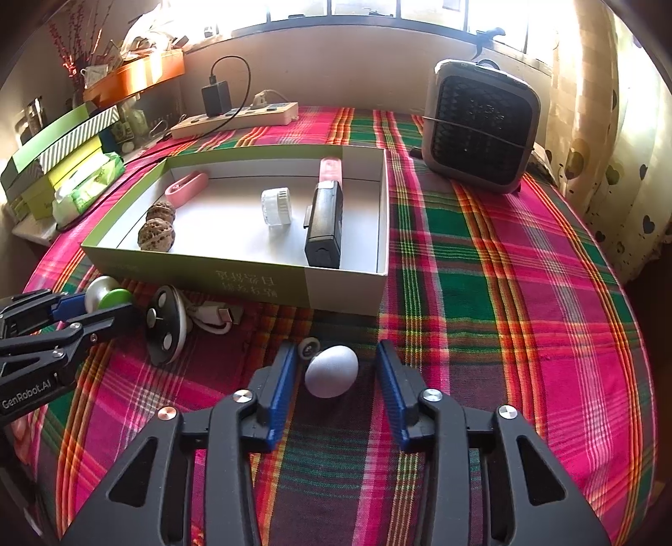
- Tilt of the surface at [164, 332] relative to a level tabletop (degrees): 29°
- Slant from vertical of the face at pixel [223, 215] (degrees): 89°
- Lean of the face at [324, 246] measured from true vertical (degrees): 7°
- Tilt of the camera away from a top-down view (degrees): 41°
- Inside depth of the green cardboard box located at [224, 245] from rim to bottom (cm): 3 cm
